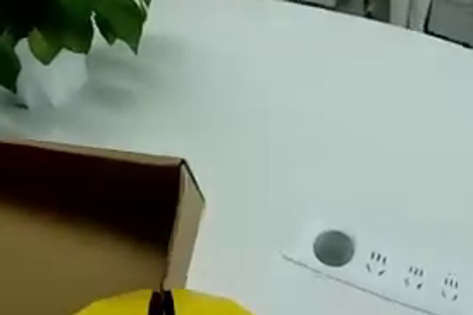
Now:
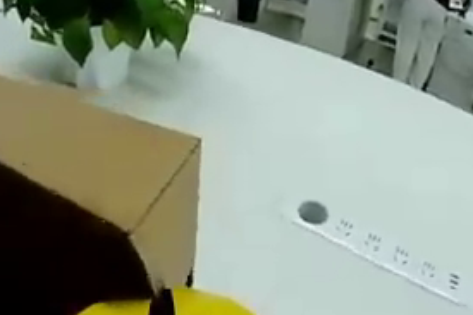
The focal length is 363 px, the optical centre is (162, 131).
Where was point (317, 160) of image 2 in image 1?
[332, 164]
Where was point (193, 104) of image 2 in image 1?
[168, 105]
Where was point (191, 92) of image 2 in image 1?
[164, 90]
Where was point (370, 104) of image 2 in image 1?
[385, 66]
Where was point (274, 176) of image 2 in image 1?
[278, 199]
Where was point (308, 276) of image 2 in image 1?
out of view
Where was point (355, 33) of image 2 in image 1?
out of view
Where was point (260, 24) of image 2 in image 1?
out of view
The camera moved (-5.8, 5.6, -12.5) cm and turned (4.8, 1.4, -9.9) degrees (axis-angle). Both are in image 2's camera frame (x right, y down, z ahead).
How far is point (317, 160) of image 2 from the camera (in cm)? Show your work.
In image 1: (332, 164)
Lens distortion: too large to triangulate
Depth by eye ~ 50.2 cm
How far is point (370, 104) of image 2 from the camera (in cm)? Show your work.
In image 1: (385, 66)
Lens distortion: too large to triangulate
Depth by eye ~ 65.7 cm
